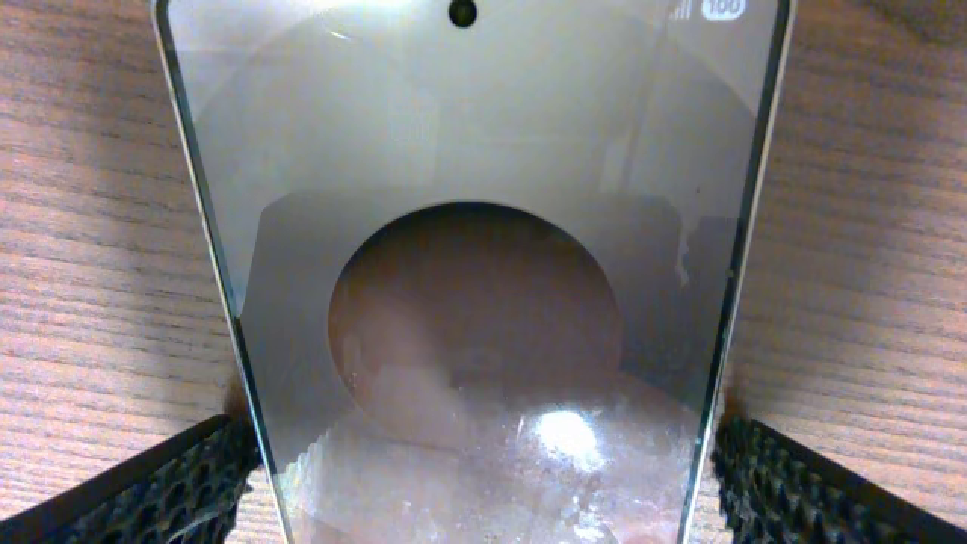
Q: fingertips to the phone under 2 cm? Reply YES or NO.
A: NO
